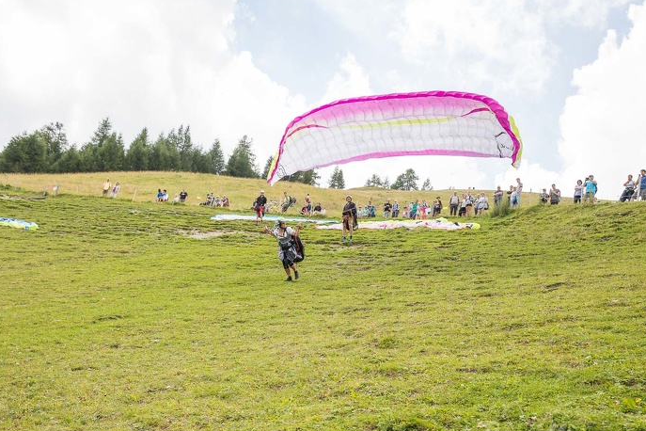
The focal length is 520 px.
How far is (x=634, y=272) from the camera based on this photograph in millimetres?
13982

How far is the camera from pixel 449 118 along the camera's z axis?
18.2 meters

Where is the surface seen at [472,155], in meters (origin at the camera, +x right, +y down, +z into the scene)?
(5.30, -2.12, 18.61)

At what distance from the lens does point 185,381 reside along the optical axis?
342 inches

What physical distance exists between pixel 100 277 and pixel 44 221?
1319cm

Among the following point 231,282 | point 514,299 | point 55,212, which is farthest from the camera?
point 55,212

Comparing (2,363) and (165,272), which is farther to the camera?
(165,272)

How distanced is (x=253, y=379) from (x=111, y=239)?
65.9 ft

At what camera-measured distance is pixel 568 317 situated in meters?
10.2

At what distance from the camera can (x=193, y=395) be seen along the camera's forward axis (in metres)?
7.98

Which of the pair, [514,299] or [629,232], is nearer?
[514,299]

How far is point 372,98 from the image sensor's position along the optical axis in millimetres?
18208

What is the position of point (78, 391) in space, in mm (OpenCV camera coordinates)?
(-4051, 2921, 8429)

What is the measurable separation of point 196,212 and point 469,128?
2324cm

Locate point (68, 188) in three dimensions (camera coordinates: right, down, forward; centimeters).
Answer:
(-2276, -239, 4569)

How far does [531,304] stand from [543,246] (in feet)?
31.3

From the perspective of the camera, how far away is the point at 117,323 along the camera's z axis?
12861 mm

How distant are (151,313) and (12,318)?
3430 mm

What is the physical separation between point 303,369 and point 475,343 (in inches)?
122

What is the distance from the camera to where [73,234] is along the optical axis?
1045 inches

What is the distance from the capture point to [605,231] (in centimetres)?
2061

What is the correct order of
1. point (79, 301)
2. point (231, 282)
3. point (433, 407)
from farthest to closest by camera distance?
point (231, 282)
point (79, 301)
point (433, 407)
